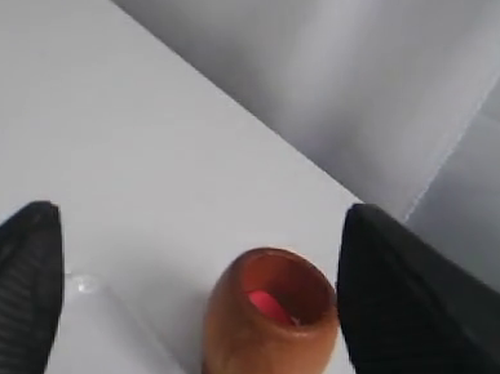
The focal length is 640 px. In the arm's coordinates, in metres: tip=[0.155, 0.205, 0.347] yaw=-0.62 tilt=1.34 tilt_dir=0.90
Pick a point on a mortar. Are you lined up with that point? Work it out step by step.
Mortar: at (271, 337)
Where the gripper would land if it went straight down: below the image
Gap right in the image: about 0.121 m
Gap up in the image: about 0.204 m
Image right, in the arm's axes = (cos(yaw), sin(yaw)) = (cos(-0.62), sin(-0.62)) = (0.814, -0.581)
Image up, in the arm's axes = (-sin(yaw), cos(yaw)) = (0.581, 0.814)
Move = gap right * image right + gap up * image up = 0.121 * (0.814, -0.581) + 0.204 * (0.581, 0.814) = (0.217, 0.096) m
Goal = tip + move = (0.155, 0.205) + (0.217, 0.096) = (0.372, 0.301) m
Length of the move = sqrt(0.217^2 + 0.096^2) = 0.237 m
Lined up (within 0.02 m)? 0.237 >= 0.02, so no
